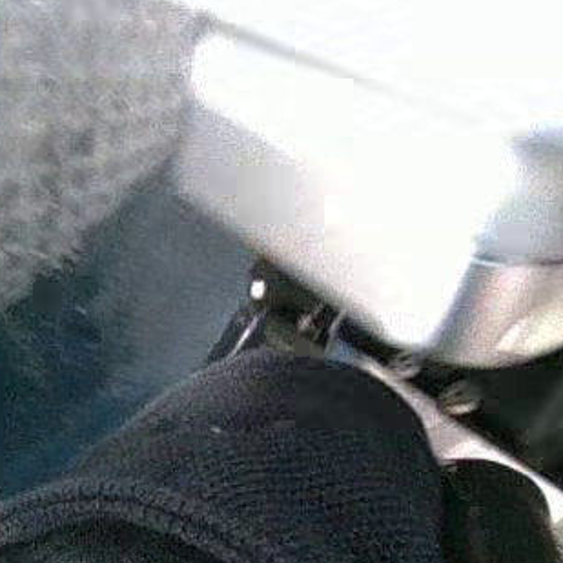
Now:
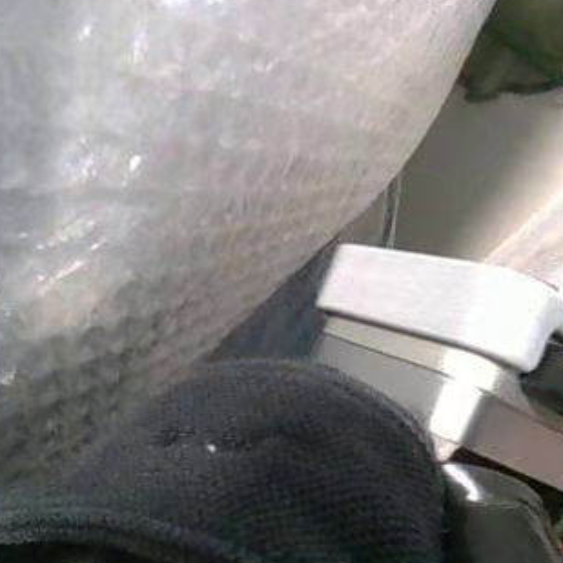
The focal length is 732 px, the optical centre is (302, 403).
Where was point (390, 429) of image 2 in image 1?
on the gripper
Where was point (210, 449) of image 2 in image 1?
on the gripper
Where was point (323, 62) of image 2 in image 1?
out of view
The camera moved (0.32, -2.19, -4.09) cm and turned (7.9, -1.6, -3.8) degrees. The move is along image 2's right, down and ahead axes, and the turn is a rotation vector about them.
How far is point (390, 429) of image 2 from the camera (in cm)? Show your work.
Same point in image 1: it moves with the camera, so can't triangulate
Depth ≈ 7.6 cm
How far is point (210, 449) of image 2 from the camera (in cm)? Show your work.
Same point in image 1: it moves with the camera, so can't triangulate
Depth ≈ 6.9 cm
